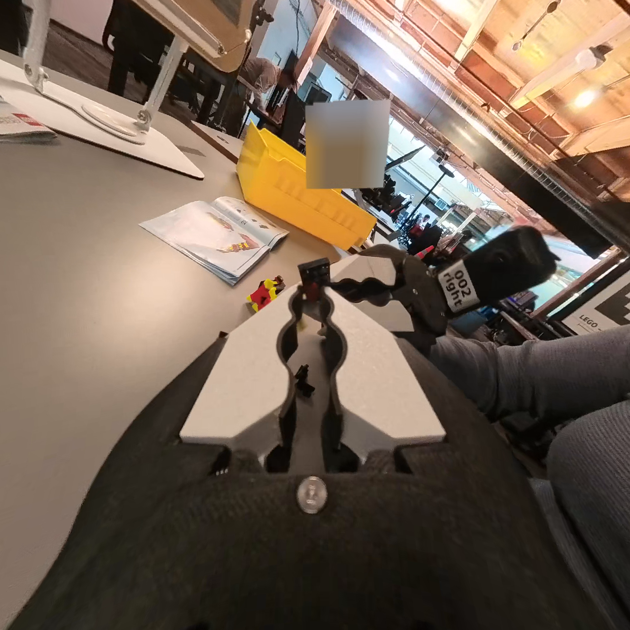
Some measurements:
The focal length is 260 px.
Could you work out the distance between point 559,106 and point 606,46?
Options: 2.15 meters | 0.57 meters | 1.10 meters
2.15 meters
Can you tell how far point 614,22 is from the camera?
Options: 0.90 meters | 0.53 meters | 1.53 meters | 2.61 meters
2.61 meters
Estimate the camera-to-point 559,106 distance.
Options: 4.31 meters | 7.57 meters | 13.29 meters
4.31 meters
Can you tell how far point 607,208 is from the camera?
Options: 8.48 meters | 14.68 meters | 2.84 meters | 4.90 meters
4.90 meters
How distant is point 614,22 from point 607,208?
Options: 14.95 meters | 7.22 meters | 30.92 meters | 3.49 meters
3.49 meters
